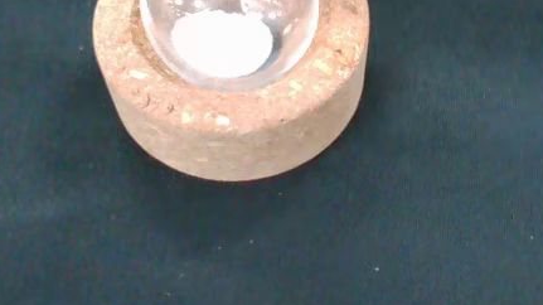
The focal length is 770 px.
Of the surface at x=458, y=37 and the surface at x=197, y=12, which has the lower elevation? surface at x=458, y=37
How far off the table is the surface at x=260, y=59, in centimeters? 3.2
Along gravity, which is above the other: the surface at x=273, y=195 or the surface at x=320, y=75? surface at x=320, y=75
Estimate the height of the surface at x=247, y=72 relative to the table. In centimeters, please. 3.1
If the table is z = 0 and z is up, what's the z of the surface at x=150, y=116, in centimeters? 2.7
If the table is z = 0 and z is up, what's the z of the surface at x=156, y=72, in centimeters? 3.0
